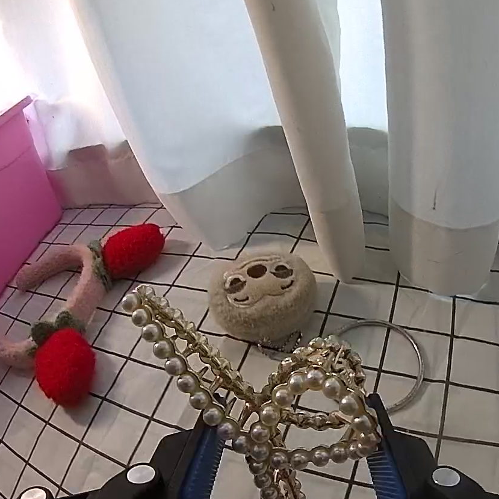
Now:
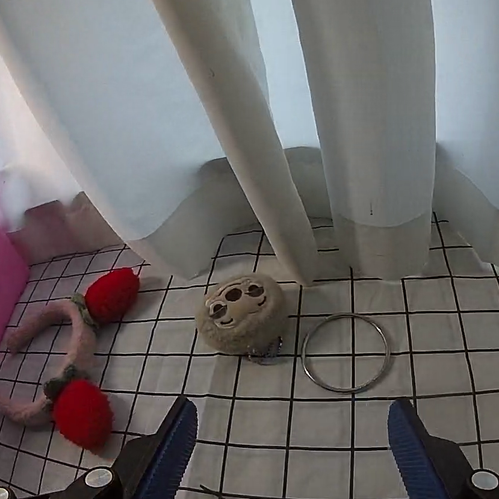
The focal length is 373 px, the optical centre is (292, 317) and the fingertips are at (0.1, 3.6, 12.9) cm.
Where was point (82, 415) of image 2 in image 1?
[61, 366]
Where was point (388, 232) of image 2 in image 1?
[449, 234]
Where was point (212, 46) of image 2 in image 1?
out of view
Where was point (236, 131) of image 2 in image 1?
[291, 79]
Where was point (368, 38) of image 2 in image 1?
out of view
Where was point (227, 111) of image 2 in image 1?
[283, 54]
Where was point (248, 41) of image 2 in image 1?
out of view
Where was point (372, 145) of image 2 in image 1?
[448, 124]
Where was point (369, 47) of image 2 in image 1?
[458, 8]
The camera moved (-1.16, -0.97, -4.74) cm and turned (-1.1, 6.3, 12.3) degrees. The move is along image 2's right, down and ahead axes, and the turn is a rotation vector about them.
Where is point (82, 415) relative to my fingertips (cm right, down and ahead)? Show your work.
In image 1: (61, 366)
Lens distortion: large, but it mostly cancels out here
Without the rotation = (61, 366) rotated by (1.1, -6.3, -12.3) degrees = (18, 418)
Shift in x = 18 - 82 = -64 px
Pixels from centre = 18 - 292 = -274 px
Depth = (focal length * move right - pixels from centre * move ahead) / shift = (373 * (-1.16) - (-274) * (-4.74)) / (-64) = (-432.68 - 1298.76) / (-64) = -1731.44 / (-64) = 27.1 cm
Right of the camera ~ -17.8 cm
Down from the camera ~ 8.2 cm
From the fingertips = (right, down, depth) - fingertips = (-17.8, 8.2, 27.1) - (0.1, 3.6, 12.9) = (-17.9, 4.6, 14.2) cm
Between the fingers? no
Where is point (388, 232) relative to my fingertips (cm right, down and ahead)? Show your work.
In image 1: (449, 234)
Lens distortion: too large to triangulate
Depth by eye ~ 28.3 cm
Right of the camera ~ 7.6 cm
Down from the camera ~ -6.8 cm
From the fingertips = (right, down, depth) - fingertips = (7.6, -6.8, 28.3) - (0.1, 3.6, 12.9) = (7.5, -10.4, 15.4) cm
Between the fingers? no
